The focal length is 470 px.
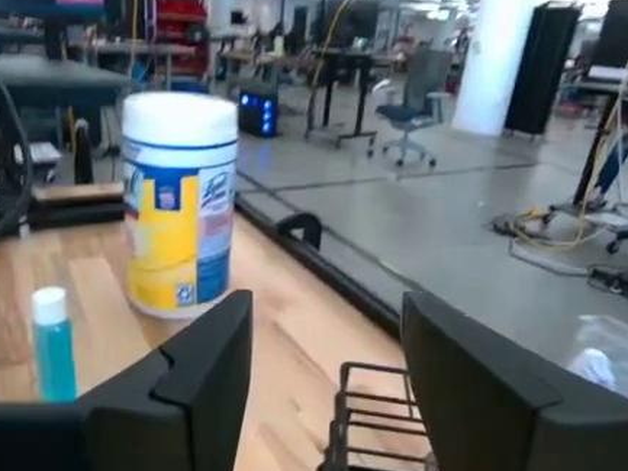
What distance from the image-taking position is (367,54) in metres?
5.062

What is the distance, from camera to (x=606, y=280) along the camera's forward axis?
2764 mm

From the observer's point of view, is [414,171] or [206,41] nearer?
[414,171]

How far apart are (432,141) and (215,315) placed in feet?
19.841

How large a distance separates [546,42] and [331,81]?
103.11 inches

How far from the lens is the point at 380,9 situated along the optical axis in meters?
5.243

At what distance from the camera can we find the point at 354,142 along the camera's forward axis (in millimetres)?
5359

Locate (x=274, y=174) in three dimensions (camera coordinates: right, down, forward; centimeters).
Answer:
(-34.0, -51.7, 399.3)

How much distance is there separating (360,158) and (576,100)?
132.44 inches

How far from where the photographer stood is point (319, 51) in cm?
514.5

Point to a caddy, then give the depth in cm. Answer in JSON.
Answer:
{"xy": [382, 457], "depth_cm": 35.2}

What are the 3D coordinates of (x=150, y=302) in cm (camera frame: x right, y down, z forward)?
(-16.5, 6.7, 46.5)

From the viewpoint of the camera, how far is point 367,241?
9.588 feet

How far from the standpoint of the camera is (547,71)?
18.981ft

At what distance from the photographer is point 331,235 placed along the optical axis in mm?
2946

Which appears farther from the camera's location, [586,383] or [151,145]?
[151,145]

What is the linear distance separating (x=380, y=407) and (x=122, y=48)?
599.5 centimetres

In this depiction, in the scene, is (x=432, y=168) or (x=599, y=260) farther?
(x=432, y=168)
